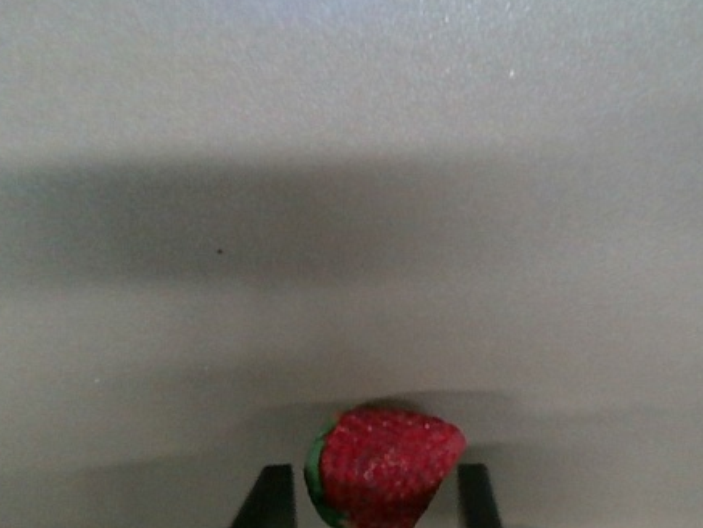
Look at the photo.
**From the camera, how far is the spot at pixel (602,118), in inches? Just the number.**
5.5

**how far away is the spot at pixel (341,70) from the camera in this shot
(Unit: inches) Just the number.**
5.5

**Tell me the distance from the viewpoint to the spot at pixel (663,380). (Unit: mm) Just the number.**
157

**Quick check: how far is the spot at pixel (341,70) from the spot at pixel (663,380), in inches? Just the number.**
4.5

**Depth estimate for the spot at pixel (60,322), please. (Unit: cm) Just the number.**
15.9

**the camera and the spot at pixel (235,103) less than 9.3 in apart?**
Yes

